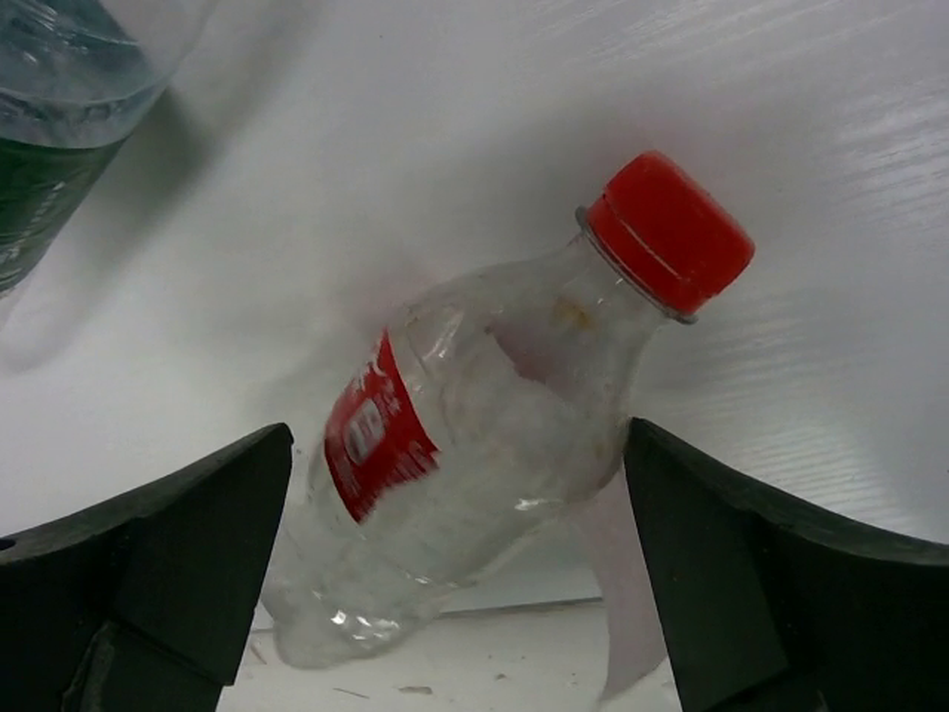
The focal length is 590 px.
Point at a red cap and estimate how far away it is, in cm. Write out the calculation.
Position in the image: (676, 244)
Opposite edges: (611, 180), (723, 288)
Apparent size = √((723 − 611)² + (288 − 180)²) = 156 px
True size ≈ 3.2 cm
Distance from the camera = focal length × true size ÷ apparent size = 590 × 3.2 ÷ 156 = 12.1 cm
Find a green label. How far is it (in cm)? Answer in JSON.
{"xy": [45, 181], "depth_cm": 11.3}
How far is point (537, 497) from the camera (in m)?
0.122
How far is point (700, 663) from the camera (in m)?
0.101
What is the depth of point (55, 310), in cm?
18.8
